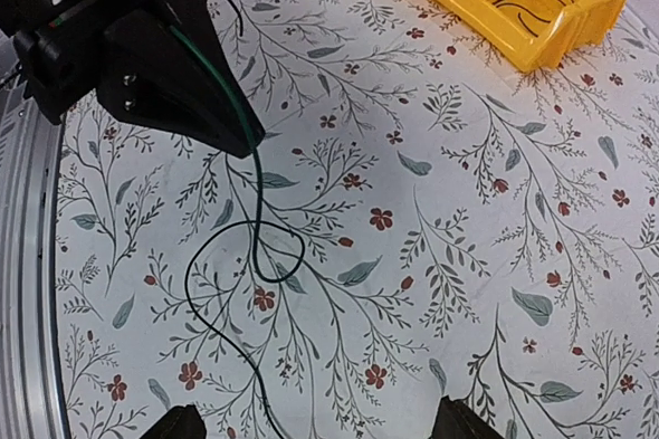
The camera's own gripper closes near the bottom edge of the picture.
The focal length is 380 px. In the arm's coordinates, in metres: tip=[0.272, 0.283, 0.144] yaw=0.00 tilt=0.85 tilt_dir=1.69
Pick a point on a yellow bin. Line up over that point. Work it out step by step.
Yellow bin: at (538, 11)
Going straight down, the gripper lands at: (346, 399)
Gap right in the picture: about 0.237 m
Gap up in the picture: about 0.344 m
Picture right, in the arm's axes = (cos(yaw), sin(yaw)) = (cos(0.00), sin(0.00)) = (1.000, 0.000)
Picture up, in the arm's axes = (-sin(yaw), cos(yaw)) = (0.000, 1.000)
Move = gap right * picture right + gap up * picture up = 0.237 * (1.000, 0.000) + 0.344 * (0.000, 1.000) = (0.237, 0.344) m
Target = tip + move = (0.272, 0.283) + (0.237, 0.344) = (0.509, 0.627) m
Distance to move = sqrt(0.237^2 + 0.344^2) = 0.418 m
Lined up to begin with (within 0.02 m)? 0.418 >= 0.02, so no
